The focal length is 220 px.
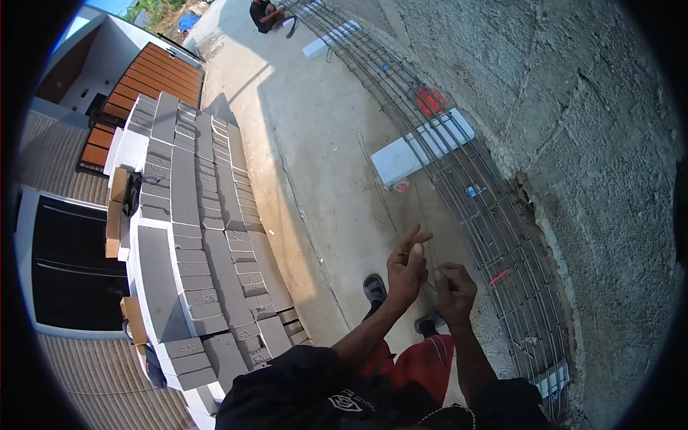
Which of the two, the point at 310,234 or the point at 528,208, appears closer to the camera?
the point at 528,208

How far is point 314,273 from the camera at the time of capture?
55.93 inches

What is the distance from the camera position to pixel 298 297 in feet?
4.721

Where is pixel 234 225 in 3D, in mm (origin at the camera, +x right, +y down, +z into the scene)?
(-805, 88, 1358)

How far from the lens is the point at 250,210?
5.294ft

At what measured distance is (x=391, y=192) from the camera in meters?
1.266

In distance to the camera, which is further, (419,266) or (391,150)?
(391,150)

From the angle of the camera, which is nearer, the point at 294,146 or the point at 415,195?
the point at 415,195

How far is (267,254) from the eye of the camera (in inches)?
59.80

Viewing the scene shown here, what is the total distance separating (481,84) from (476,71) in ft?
0.207

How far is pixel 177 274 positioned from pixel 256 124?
61.92 inches

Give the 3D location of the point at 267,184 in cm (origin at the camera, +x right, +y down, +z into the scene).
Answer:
(-68.9, -23.0, 168.9)

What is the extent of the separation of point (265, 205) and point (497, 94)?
1.670 m

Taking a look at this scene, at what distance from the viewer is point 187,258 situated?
34.93 inches

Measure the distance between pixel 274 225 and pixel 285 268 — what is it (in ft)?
1.095

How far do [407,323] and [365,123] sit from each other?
1264mm

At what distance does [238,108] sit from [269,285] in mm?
2036

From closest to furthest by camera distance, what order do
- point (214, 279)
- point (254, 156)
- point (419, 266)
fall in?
1. point (419, 266)
2. point (214, 279)
3. point (254, 156)

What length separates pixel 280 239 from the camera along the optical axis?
1567mm

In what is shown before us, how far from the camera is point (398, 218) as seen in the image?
1.243 metres

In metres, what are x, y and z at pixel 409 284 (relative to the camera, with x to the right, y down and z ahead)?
(0.090, 0.113, 0.330)

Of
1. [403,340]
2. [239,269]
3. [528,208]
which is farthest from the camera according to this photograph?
[239,269]

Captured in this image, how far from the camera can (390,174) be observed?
49.59 inches
